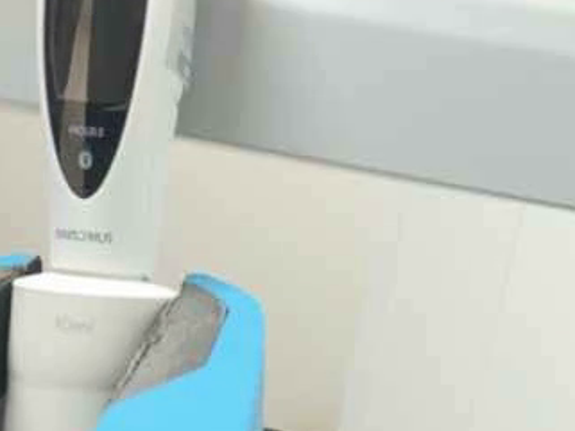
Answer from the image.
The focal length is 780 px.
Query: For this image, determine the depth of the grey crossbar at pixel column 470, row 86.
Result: The camera is 0.20 m from the grey crossbar at pixel column 470, row 86.
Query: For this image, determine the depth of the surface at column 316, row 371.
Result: The camera is 1.04 m from the surface at column 316, row 371.
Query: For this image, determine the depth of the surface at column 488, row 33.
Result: The camera is 0.20 m from the surface at column 488, row 33.
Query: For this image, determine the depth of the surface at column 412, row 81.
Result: The camera is 0.20 m from the surface at column 412, row 81.
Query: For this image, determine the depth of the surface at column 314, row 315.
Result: The camera is 1.03 m from the surface at column 314, row 315.
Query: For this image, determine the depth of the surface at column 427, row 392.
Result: The camera is 0.40 m from the surface at column 427, row 392.
